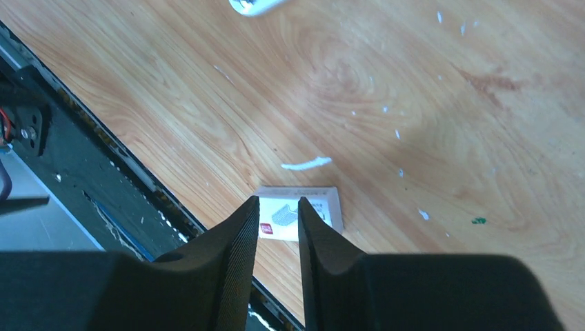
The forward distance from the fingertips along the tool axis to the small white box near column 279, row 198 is 19 mm.
